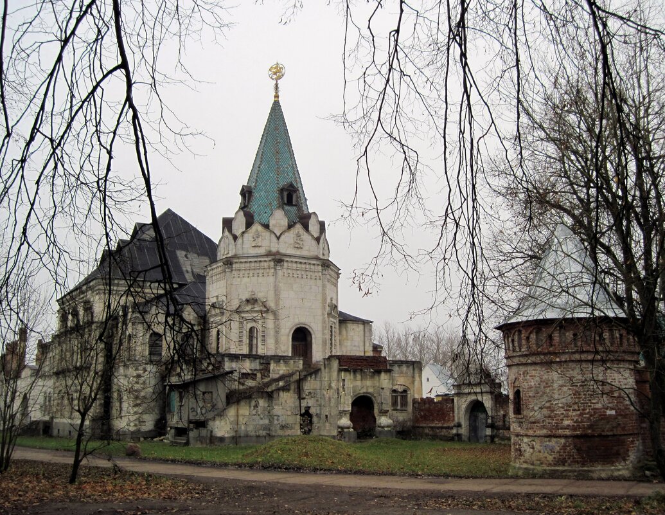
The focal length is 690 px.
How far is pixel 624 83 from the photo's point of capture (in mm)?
4652

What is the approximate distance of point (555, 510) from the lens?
482 inches

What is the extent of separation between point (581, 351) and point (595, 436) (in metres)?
2.63

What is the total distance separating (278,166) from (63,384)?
16367mm

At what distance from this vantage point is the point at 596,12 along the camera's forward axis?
3.88m

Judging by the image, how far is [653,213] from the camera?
11.6 metres

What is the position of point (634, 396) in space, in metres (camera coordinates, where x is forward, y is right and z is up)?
(18.73, 8.15, -3.75)

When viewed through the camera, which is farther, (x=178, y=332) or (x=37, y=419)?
(x=37, y=419)

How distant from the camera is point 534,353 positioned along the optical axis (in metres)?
18.7

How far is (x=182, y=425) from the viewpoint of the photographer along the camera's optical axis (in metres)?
30.5

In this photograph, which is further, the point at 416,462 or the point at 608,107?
the point at 416,462

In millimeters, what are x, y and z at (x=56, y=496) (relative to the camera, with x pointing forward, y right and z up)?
(13688, -5449, -4701)

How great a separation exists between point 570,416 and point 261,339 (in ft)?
62.6

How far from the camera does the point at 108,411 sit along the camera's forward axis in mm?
37719

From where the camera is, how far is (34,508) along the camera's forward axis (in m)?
11.9

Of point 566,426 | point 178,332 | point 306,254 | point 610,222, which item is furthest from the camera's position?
point 306,254

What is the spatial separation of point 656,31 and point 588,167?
6906 millimetres

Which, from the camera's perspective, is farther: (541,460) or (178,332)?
(541,460)

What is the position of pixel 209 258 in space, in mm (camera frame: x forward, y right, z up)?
(46656, -8250, -43)

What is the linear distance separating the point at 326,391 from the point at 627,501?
63.0ft

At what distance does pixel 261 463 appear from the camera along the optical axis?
2142cm

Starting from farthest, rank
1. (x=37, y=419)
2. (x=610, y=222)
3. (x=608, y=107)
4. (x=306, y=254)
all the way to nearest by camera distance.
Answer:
(x=37, y=419)
(x=306, y=254)
(x=610, y=222)
(x=608, y=107)

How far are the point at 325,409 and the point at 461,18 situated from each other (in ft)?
93.8
